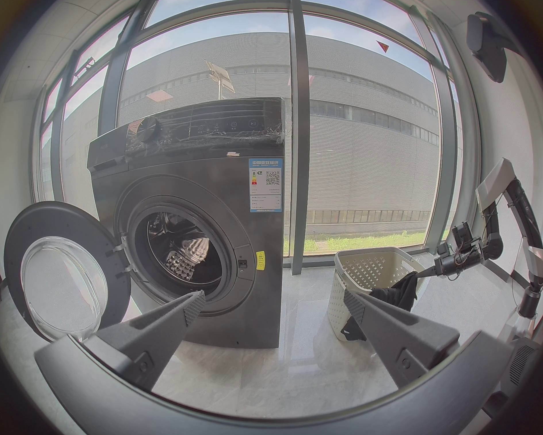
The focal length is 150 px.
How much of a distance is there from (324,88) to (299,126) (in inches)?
14.19

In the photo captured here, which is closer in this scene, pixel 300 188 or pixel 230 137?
pixel 230 137

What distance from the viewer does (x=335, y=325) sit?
0.556 meters

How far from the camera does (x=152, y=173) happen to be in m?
0.281

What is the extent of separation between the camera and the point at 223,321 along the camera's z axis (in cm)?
43.0

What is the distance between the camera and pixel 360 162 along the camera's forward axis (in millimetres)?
901

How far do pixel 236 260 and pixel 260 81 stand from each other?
1.022m

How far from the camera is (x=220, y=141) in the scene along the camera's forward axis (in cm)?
26.2

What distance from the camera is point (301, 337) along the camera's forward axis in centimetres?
56.2

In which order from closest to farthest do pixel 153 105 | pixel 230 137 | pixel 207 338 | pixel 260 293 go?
pixel 230 137, pixel 260 293, pixel 207 338, pixel 153 105

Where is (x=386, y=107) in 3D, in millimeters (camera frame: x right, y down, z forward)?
(822, -786, 753)

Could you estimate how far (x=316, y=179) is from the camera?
37.08 inches

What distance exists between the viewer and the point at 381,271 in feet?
2.167

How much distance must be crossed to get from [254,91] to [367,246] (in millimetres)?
1422

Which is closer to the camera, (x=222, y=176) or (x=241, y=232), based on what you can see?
(x=222, y=176)

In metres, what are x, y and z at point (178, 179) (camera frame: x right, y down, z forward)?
(-0.202, -0.082, 0.290)

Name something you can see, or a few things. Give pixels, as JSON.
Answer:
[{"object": "drum", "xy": [179, 255]}]

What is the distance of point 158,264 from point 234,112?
1.758 feet
